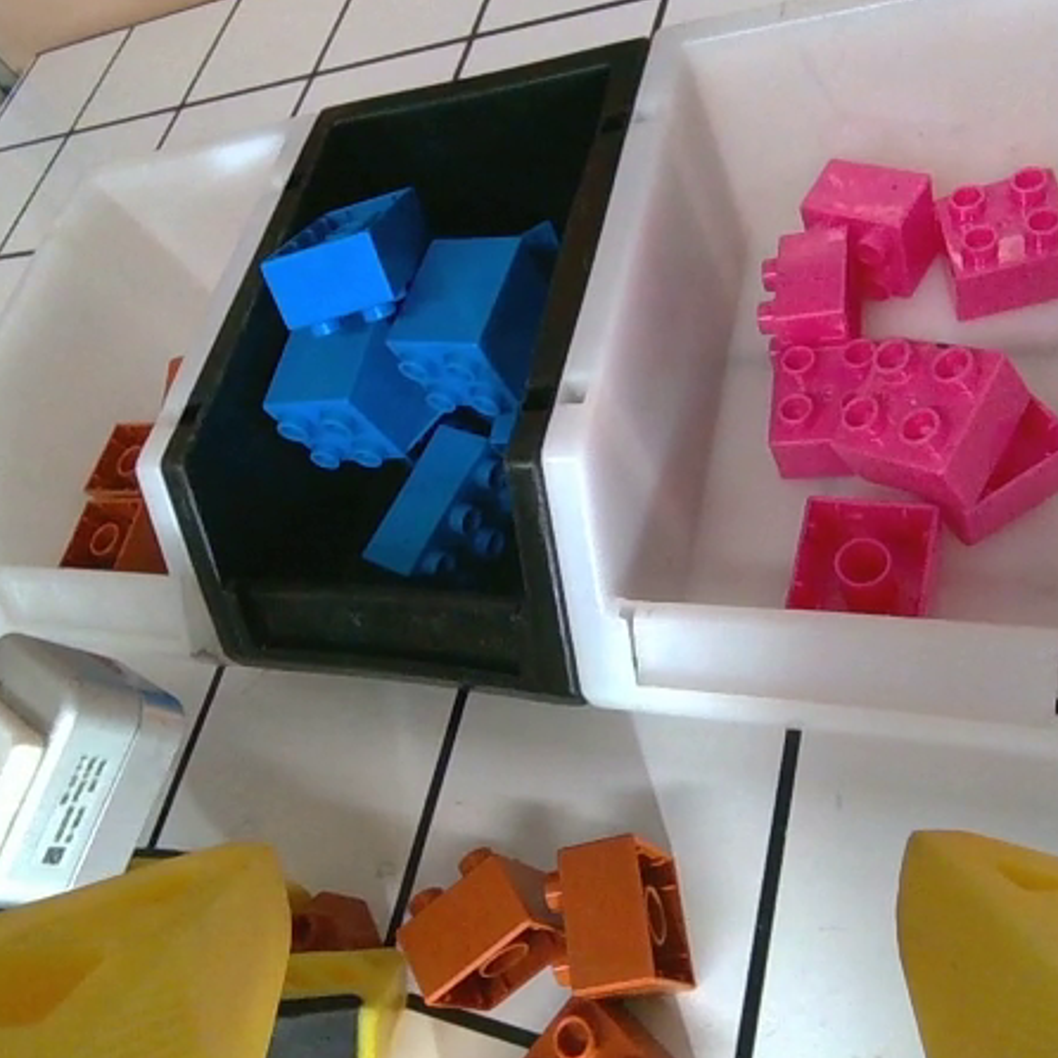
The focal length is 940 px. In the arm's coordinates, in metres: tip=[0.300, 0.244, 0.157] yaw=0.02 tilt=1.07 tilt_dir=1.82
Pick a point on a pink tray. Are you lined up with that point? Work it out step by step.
Pink tray: at (852, 665)
Where the gripper would land if it went straight down: (842, 1016)
Offset right in the image ≈ 0.020 m
Offset up in the image ≈ 0.064 m
Image right, in the arm's axes = (cos(yaw), sin(yaw)) = (cos(0.02), sin(0.02)) = (1.000, 0.020)
Image up, in the arm's axes = (-sin(yaw), cos(yaw)) = (-0.020, 1.000)
Move = offset right × image right + offset up × image up = 0.020 × (1.000, 0.020) + 0.064 × (-0.020, 1.000) = (0.019, 0.064) m
New position = tip + move = (0.300, 0.244) + (0.019, 0.064) = (0.319, 0.308) m
Length of the move = √(0.019² + 0.064²) = 0.067 m
Lined up (within 0.02 m)? 0.067 ≥ 0.02, so no
